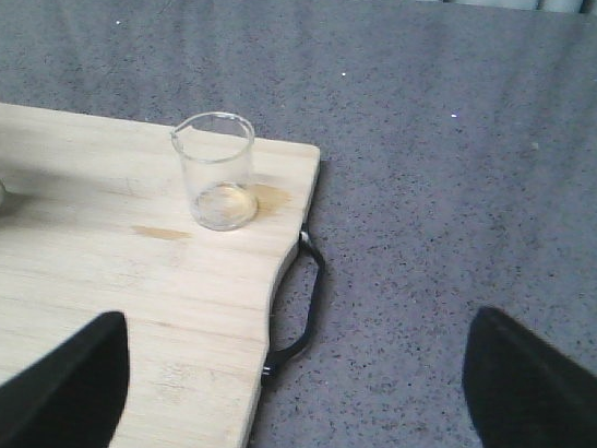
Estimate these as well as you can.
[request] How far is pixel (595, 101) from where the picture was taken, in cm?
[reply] Looks like 49.1 cm.
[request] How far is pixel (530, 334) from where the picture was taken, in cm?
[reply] Looks like 10.0 cm.
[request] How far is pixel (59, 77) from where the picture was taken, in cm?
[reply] Looks like 51.1 cm.
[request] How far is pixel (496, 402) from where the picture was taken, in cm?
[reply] Looks like 10.5 cm.
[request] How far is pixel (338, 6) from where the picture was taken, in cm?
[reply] Looks like 63.3 cm.
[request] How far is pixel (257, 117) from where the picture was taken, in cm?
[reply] Looks like 46.9 cm.
